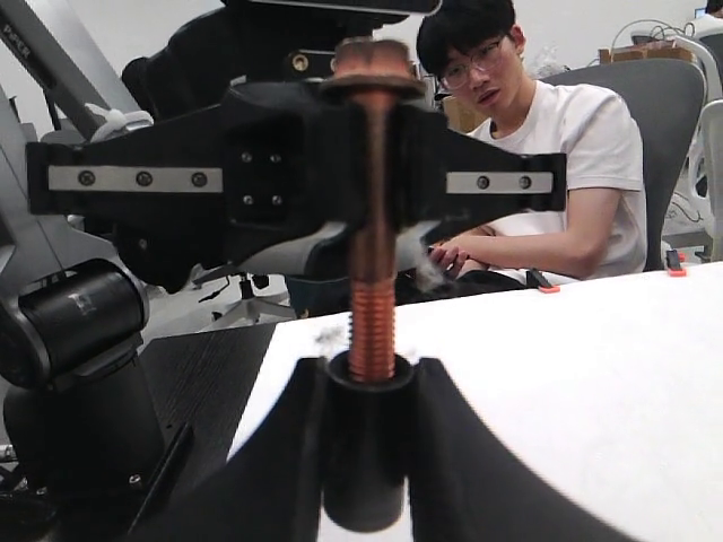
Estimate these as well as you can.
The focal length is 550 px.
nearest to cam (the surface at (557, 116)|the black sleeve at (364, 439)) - The black sleeve at (364, 439).
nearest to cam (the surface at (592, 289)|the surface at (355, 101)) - The surface at (355, 101).
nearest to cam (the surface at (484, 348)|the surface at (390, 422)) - The surface at (390, 422).
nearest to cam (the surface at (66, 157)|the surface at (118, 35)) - The surface at (66, 157).
